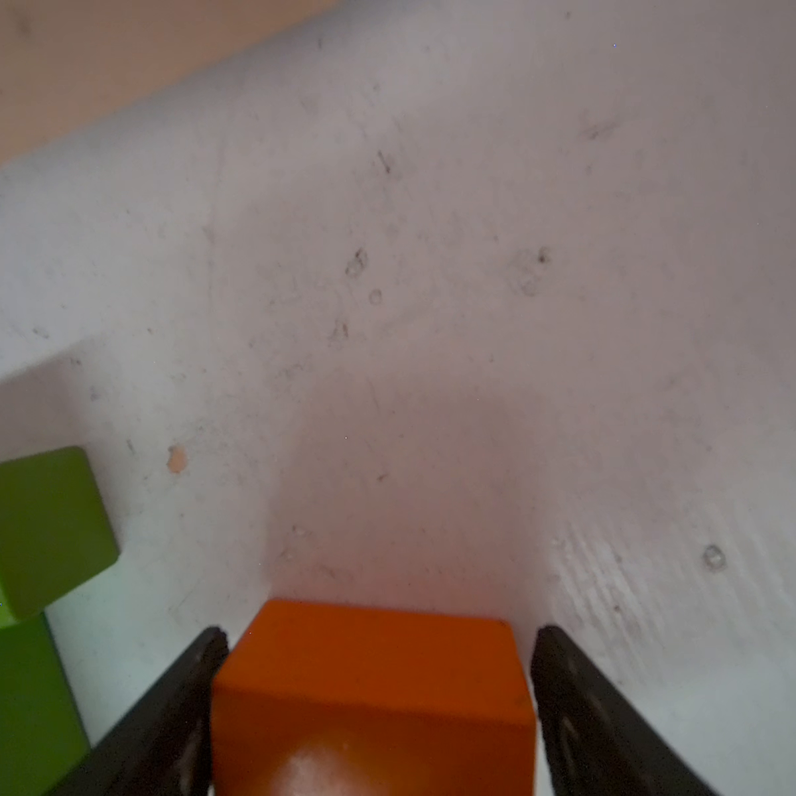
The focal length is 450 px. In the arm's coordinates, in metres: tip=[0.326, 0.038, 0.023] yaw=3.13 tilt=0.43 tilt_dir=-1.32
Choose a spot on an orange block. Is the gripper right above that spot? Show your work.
Orange block: pixel (361, 700)
Going straight down, the gripper lands at: (389, 651)
Gap right in the picture: about -0.002 m
Gap up in the picture: about 0.003 m
Picture right, in the arm's axes = (cos(yaw), sin(yaw)) = (cos(3.13), sin(3.13)) = (-1.000, 0.012)
Picture up, in the arm's axes = (-sin(yaw), cos(yaw)) = (-0.012, -1.000)
Move = gap right * picture right + gap up * picture up = -0.002 * (-1.000, 0.012) + 0.003 * (-0.012, -1.000) = (0.002, -0.003) m
Goal = tip + move = (0.326, 0.038) + (0.002, -0.003) = (0.328, 0.035) m
Distance to move = sqrt(0.002^2 + (-0.003)^2) = 0.004 m
Lined up (within 0.02 m)? 0.004 < 0.02, so yes
